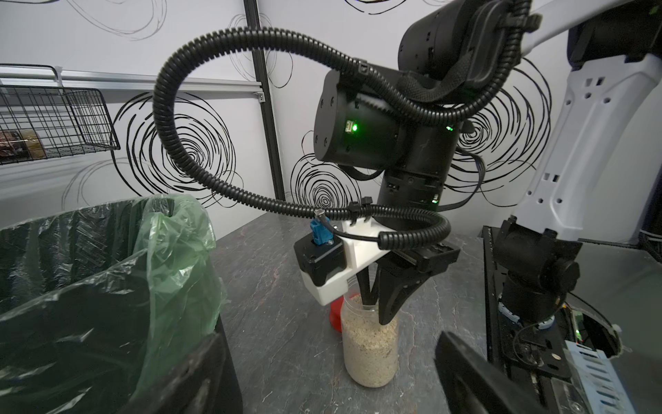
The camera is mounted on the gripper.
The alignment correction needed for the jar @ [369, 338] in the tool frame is 0.047 m right and 0.163 m down.
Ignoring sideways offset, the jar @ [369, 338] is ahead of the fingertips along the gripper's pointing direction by 0.118 m.
